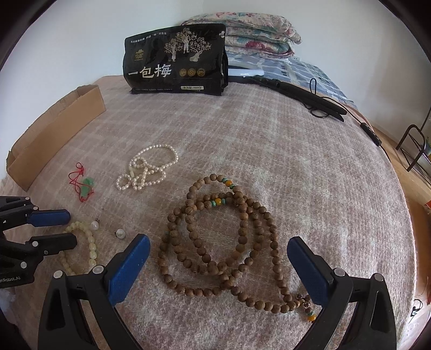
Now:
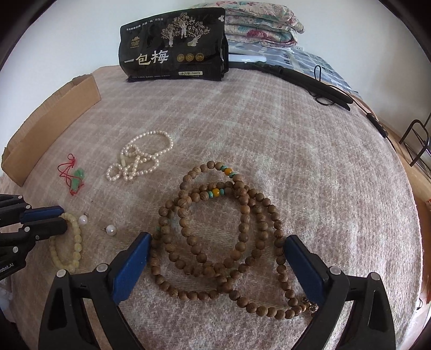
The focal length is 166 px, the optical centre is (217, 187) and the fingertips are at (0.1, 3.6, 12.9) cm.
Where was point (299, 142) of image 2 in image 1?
[293, 155]
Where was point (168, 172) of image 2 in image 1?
[174, 183]
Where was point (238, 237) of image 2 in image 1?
[237, 240]
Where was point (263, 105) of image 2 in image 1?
[260, 120]
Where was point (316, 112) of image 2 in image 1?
[310, 125]
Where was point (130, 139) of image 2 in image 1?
[137, 152]
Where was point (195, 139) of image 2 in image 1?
[198, 153]
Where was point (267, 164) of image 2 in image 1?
[263, 176]
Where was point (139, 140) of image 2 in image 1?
[146, 153]
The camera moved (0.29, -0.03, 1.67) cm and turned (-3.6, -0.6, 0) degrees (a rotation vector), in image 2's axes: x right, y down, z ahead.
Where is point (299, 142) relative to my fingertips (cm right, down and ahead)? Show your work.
Same point in image 1: (293, 155)
Lens distortion: too large to triangulate
Depth: about 16.3 cm
Right of the camera: about 9.2 cm
Down from the camera: about -5.0 cm
Offset = (right, down, depth) - fingertips = (9.2, -5.0, 16.3) - (0.1, 3.6, 12.9) = (9.1, -8.6, 3.4) cm
Would the fingertips close on that exact spot? no
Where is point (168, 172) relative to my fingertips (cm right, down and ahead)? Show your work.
Same point in image 1: (174, 183)
Lens distortion: small
Without the rotation = (174, 183) rotated by (3.6, 0.6, 0) degrees = (176, 173)
Shift in x = 176 - 168 = 8 px, too small to triangulate
Depth: about 14.0 cm
Right of the camera: about -4.3 cm
Down from the camera: about -1.3 cm
Offset = (right, down, depth) - fingertips = (-4.3, -1.3, 14.0) - (0.1, 3.6, 12.9) = (-4.4, -4.9, 1.1) cm
Would the fingertips close on that exact spot? no
